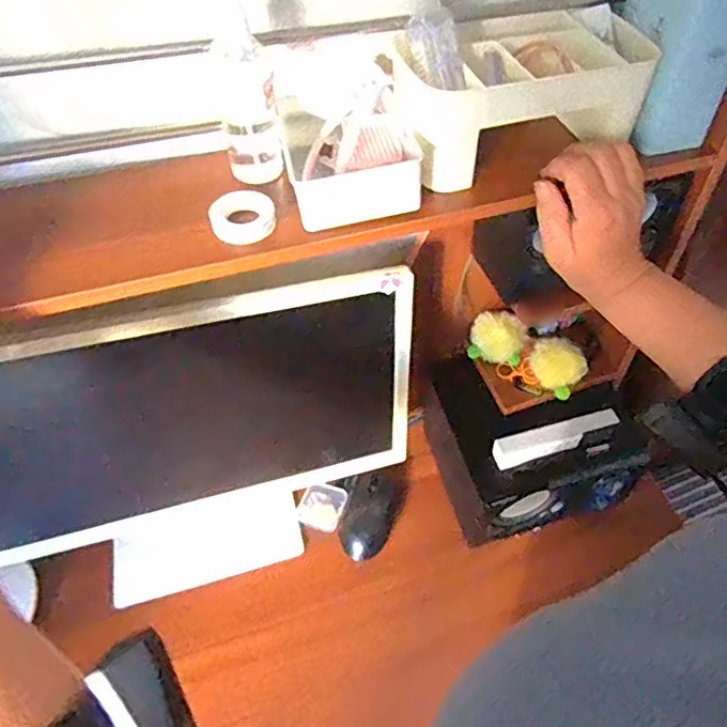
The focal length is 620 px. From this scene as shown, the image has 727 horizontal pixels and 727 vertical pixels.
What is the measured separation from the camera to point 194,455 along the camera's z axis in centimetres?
76.2

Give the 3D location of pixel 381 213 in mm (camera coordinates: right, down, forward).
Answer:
(14, -112, 452)

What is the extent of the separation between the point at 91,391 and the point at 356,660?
42.4 centimetres

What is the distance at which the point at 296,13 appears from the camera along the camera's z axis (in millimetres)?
451

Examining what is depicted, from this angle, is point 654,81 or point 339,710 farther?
point 339,710

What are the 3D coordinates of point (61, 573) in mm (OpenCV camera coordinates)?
(-351, 244, 794)

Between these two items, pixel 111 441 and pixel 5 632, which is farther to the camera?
pixel 111 441

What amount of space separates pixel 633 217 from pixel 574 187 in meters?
0.056

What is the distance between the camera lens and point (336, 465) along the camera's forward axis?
0.798 metres

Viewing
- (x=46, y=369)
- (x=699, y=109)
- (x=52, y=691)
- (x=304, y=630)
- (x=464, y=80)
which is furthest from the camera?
(x=304, y=630)

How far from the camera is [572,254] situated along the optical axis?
0.478 metres

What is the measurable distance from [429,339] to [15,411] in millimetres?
459

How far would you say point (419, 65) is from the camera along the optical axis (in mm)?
448

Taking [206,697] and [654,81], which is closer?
[654,81]

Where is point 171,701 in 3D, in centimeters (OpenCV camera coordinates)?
(-9.8, 17.6, 35.1)

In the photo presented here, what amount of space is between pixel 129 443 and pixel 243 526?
0.626ft

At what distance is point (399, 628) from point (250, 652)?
0.171 m

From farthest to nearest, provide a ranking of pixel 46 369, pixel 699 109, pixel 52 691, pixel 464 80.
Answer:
pixel 46 369 → pixel 699 109 → pixel 464 80 → pixel 52 691

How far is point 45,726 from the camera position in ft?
1.099

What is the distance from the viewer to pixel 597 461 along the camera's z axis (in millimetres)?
730

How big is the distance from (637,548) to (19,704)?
689mm

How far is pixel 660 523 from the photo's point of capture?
778mm

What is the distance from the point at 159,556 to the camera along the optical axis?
81.4cm
